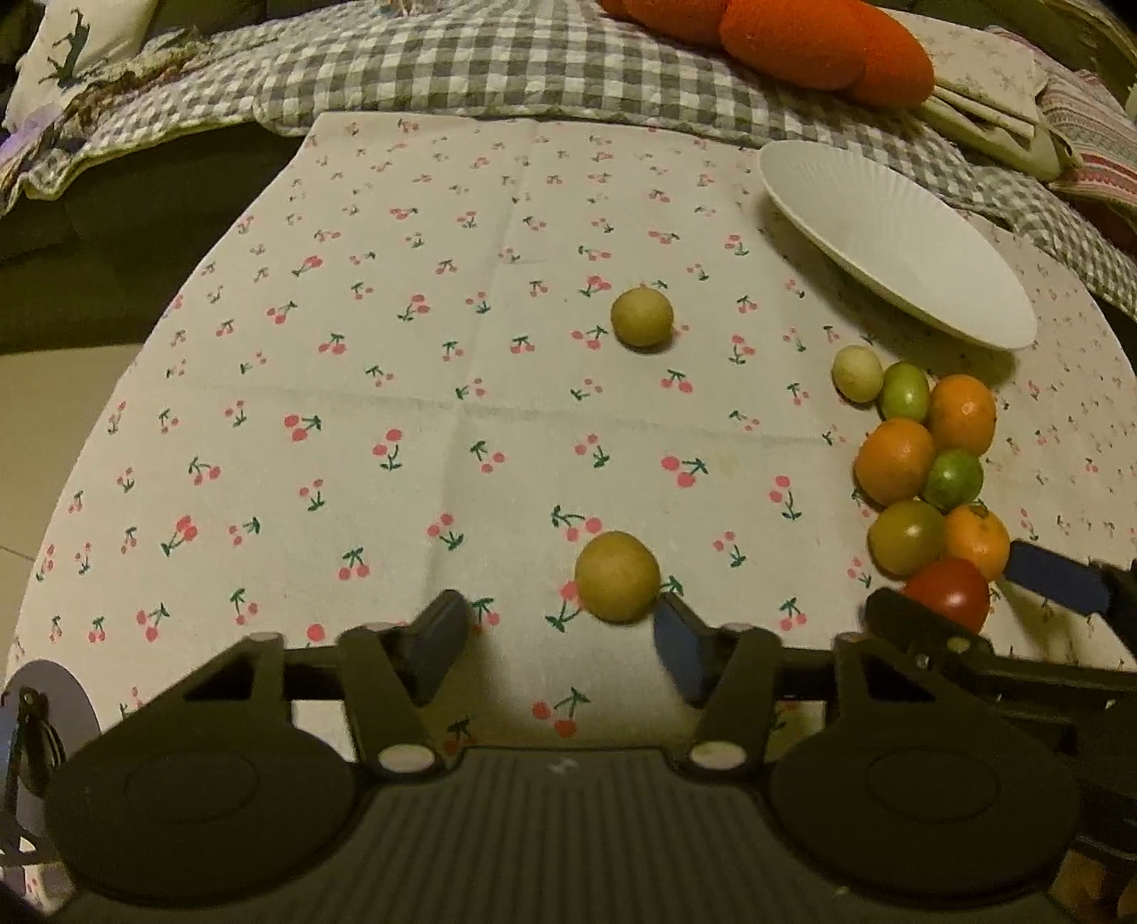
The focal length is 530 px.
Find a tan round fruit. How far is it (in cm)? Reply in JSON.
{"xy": [617, 578], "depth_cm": 15.4}
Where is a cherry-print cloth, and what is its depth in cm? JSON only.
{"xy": [399, 356], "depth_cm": 21.4}
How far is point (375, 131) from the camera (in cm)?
32.6
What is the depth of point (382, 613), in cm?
16.0
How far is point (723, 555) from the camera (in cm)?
17.9
